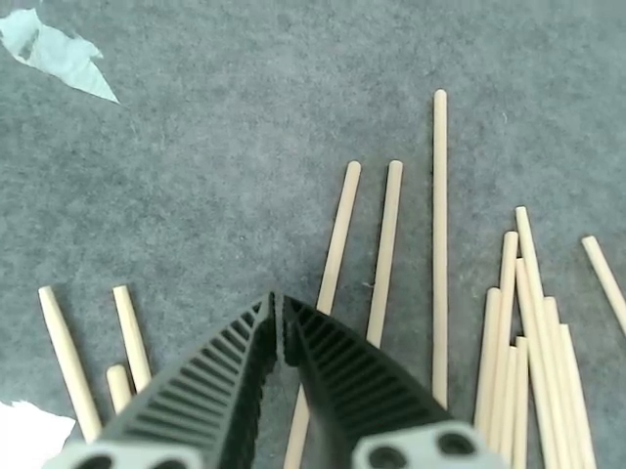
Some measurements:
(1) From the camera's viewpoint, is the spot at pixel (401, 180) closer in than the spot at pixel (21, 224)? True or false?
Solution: False.
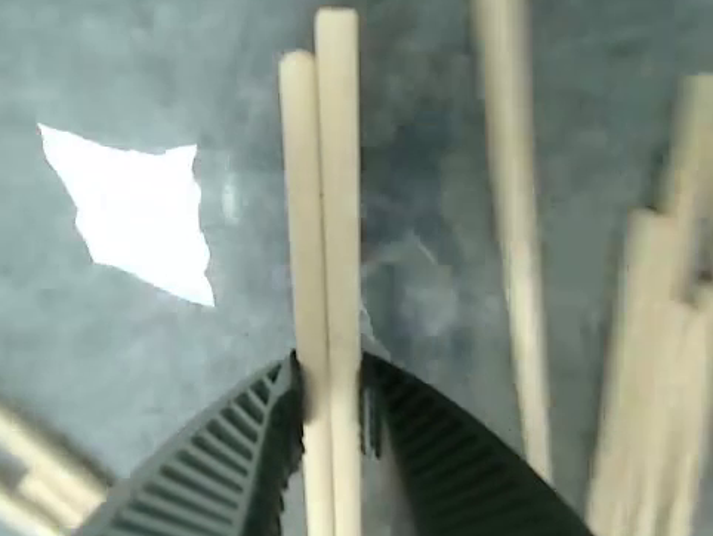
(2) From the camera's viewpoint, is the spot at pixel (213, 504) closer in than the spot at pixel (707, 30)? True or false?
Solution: True.
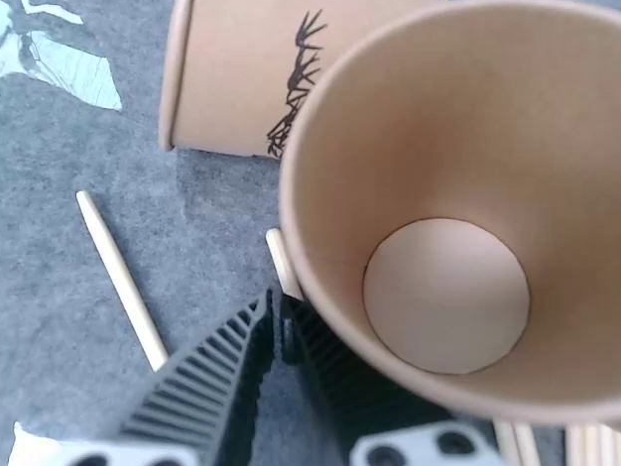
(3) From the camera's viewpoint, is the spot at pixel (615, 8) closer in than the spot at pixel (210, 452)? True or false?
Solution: False.
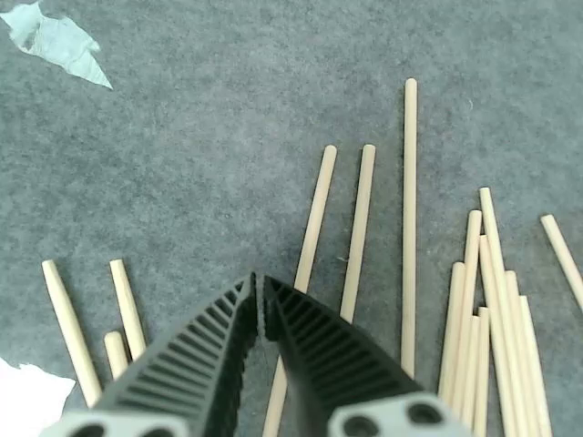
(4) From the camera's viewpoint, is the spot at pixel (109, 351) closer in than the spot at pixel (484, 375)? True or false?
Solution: True.
